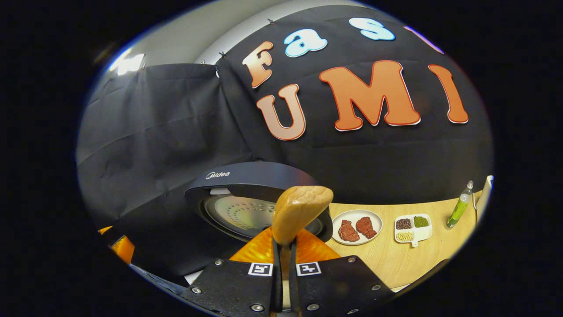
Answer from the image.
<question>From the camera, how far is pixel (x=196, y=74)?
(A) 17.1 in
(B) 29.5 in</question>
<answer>B</answer>
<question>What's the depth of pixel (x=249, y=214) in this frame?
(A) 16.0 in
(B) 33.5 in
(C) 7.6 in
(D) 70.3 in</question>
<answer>C</answer>
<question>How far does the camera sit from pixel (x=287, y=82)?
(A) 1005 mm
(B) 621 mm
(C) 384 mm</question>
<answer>B</answer>
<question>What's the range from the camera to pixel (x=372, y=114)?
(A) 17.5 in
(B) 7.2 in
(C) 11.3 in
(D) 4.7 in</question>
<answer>A</answer>
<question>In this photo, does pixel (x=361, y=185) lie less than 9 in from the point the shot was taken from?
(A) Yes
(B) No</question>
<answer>B</answer>
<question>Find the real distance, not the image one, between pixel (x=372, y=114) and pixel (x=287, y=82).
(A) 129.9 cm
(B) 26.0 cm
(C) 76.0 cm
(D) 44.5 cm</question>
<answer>D</answer>
